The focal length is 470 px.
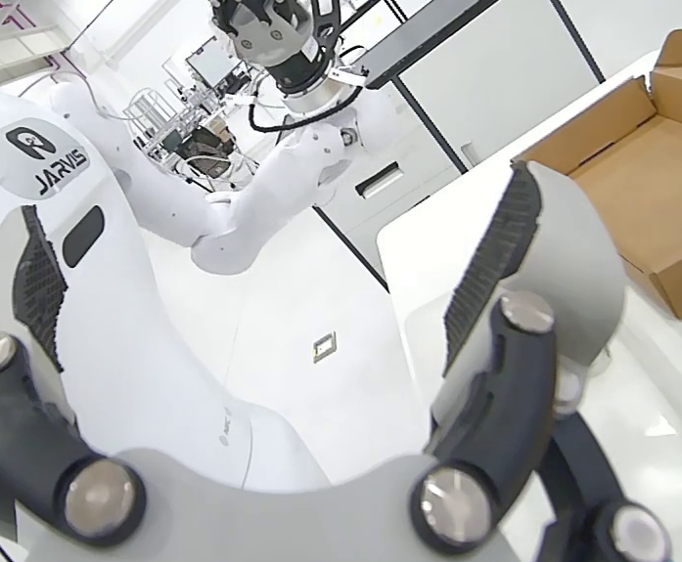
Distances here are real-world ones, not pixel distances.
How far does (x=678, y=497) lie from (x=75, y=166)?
526mm

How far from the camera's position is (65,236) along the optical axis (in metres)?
0.311

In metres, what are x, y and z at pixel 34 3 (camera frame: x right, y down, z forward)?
(-3.920, -3.450, 5.037)

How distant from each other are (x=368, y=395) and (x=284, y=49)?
1485 mm

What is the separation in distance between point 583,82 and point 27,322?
126.0cm

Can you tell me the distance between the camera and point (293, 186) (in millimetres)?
541

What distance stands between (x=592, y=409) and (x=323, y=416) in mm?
1406

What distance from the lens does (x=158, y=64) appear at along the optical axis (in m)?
5.155

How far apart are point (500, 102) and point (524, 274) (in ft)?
3.816

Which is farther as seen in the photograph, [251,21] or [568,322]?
[251,21]

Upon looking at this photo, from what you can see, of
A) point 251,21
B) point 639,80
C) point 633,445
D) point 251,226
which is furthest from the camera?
point 639,80

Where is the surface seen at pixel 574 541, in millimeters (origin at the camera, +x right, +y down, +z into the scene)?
(31, 35, 73)

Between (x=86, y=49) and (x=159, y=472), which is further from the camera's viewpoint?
(x=86, y=49)

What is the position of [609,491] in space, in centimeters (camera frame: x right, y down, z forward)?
(3.8, 3.0, 7.6)

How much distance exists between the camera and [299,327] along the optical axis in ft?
7.657

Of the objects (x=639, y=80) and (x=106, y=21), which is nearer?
(x=639, y=80)

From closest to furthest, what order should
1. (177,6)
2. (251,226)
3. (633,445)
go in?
(633,445), (251,226), (177,6)

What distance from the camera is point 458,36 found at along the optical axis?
3.318 ft

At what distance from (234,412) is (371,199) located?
874 millimetres

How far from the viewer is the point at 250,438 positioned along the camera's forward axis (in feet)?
1.626

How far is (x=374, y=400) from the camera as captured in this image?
171.7cm

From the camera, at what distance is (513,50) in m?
1.031

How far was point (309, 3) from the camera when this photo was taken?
17.01 inches
